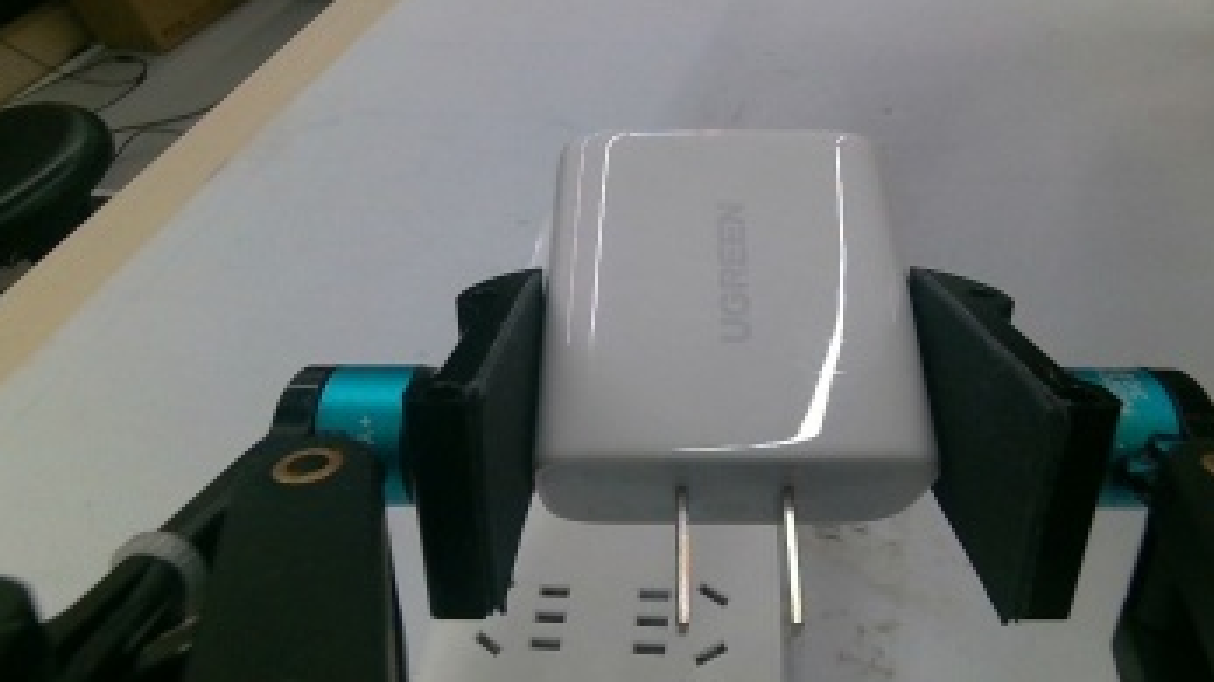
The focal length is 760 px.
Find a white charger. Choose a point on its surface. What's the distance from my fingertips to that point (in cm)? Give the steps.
Where the fingertips would meet: pixel (722, 372), depth: about 11.4 cm
White charger: pixel (736, 410), depth: about 8.9 cm
Forward = object depth - fingertip depth = 8.9 - 11.4 = -2.5 cm
Right of the fingertips: about 0.0 cm
Down from the fingertips: about 0.3 cm
Distance = sqrt(forward^2 + right^2 + down^2) = sqrt((-2.5)^2 + 0.0^2 + 0.3^2) = 2.5 cm
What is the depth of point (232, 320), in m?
0.320
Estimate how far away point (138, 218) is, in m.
0.410
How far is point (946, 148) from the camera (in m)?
0.324
